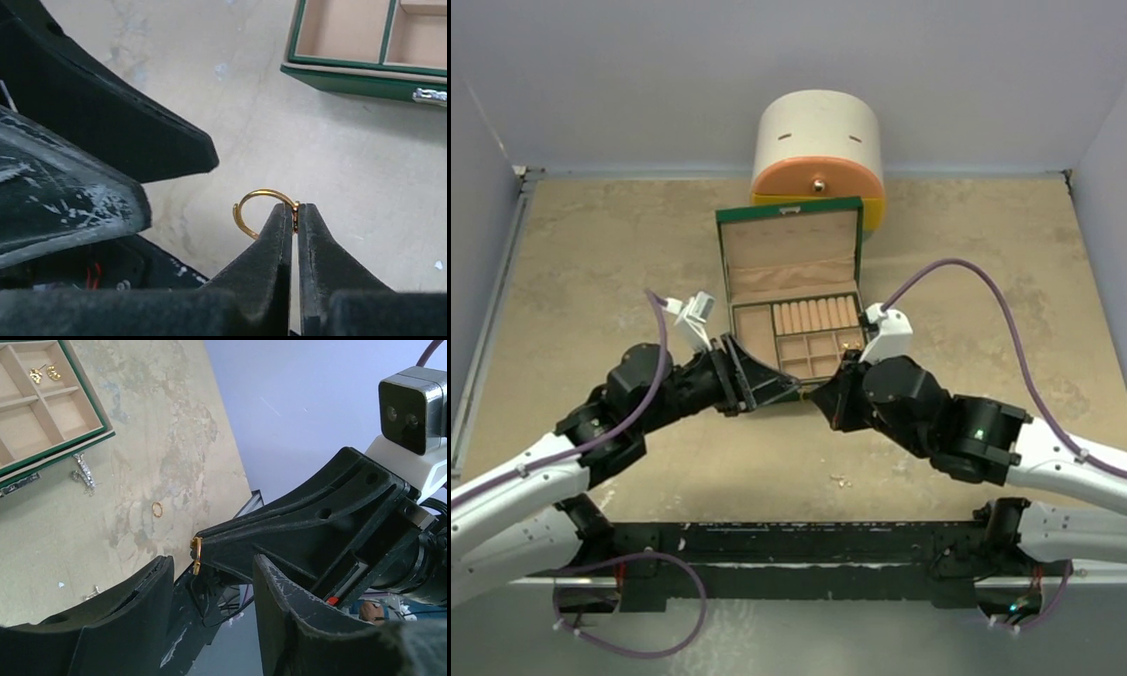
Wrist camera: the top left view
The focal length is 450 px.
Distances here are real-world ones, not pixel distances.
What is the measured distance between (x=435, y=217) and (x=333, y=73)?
121 mm

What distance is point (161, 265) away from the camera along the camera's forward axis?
17.32 inches

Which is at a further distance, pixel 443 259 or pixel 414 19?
pixel 443 259

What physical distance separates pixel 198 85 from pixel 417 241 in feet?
0.812

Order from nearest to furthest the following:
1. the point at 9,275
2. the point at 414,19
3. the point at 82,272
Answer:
1. the point at 414,19
2. the point at 9,275
3. the point at 82,272

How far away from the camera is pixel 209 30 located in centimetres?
43.0

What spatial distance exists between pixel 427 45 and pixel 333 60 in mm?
60

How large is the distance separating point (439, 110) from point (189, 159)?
20.8 centimetres

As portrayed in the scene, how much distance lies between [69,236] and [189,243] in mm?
301

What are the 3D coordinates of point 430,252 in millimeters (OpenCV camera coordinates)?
(141, 58, 286)

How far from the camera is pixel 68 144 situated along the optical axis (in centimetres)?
12.5

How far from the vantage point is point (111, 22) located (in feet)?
1.722

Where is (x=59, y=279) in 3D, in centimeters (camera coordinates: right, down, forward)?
(-15.7, 10.8, 46.7)

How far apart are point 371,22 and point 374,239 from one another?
15.2 cm

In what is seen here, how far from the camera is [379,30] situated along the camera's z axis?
273 mm

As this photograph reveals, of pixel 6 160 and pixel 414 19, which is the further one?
pixel 414 19

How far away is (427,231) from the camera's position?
0.289 meters

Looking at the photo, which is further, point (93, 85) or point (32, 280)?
point (32, 280)

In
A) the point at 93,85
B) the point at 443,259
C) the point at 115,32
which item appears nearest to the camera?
the point at 93,85

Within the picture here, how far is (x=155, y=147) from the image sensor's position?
0.166m

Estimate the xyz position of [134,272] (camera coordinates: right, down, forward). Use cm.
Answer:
(-8.4, 10.2, 45.3)

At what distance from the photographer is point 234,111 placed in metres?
0.403

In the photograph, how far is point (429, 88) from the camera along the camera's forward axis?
24.1 centimetres
